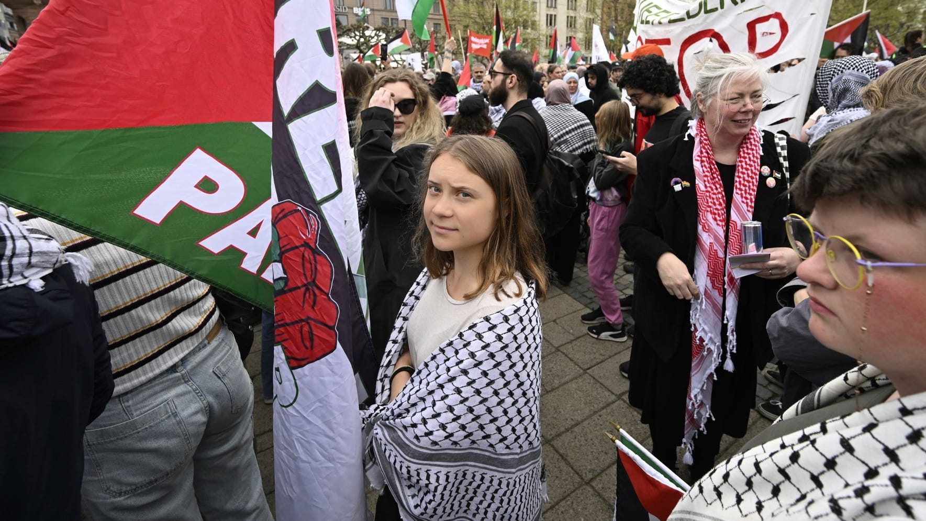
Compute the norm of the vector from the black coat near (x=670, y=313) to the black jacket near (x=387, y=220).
0.96 metres
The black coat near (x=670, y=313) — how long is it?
0.98 metres
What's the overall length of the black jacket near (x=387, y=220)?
0.82 metres
